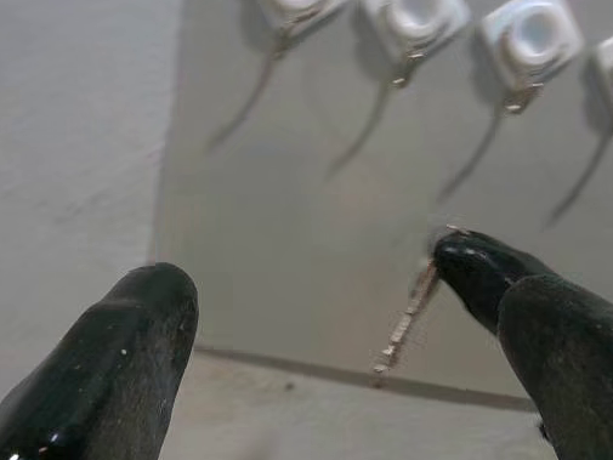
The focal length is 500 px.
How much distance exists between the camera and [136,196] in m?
0.268

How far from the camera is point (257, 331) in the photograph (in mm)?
286

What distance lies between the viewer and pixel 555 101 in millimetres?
257

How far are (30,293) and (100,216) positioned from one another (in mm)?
61

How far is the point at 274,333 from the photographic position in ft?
0.938

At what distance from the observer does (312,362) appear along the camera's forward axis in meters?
0.291

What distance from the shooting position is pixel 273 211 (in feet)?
0.884

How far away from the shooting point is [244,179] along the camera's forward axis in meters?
0.266

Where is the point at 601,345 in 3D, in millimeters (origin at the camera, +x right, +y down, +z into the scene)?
(42, 16, 68)

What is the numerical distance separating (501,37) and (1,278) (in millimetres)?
296

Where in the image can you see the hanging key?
(404, 319)

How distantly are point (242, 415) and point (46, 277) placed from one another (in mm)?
139

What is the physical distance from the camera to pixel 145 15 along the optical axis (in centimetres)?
24.9

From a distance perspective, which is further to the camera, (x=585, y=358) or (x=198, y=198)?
(x=198, y=198)

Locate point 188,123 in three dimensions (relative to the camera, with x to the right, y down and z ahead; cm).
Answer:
(-6.1, -5.5, 26.0)

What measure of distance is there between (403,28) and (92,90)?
0.160 meters

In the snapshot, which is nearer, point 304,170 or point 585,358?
point 585,358

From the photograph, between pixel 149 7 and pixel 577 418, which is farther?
pixel 149 7
